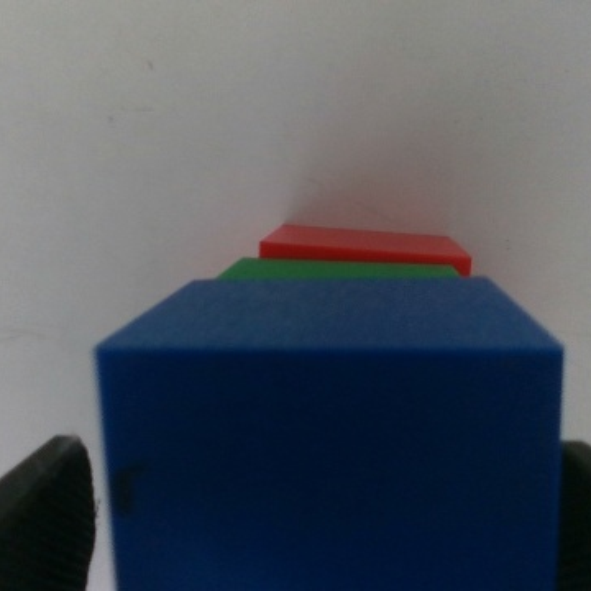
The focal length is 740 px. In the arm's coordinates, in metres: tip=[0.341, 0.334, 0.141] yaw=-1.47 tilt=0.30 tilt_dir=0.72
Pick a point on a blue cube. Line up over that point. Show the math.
Blue cube: pixel (332, 430)
Going straight down, the gripper lands at: (313, 492)
Gap right in the picture ≈ 0.004 m
Gap up in the picture ≈ 0.015 m
Picture right, in the arm's axes = (cos(yaw), sin(yaw)) = (cos(-1.47), sin(-1.47)) = (0.101, -0.995)
Picture up, in the arm's axes = (-sin(yaw), cos(yaw)) = (0.995, 0.101)
Move = gap right * picture right + gap up * picture up = 0.004 * (0.101, -0.995) + 0.015 * (0.995, 0.101) = (0.015, -0.002) m
New position = tip + move = (0.341, 0.334) + (0.015, -0.002) = (0.356, 0.332) m
Distance to move = sqrt(0.015^2 + (-0.002)^2) = 0.015 m
Lined up before moving (within 0.02 m)? 0.015 < 0.02, so yes
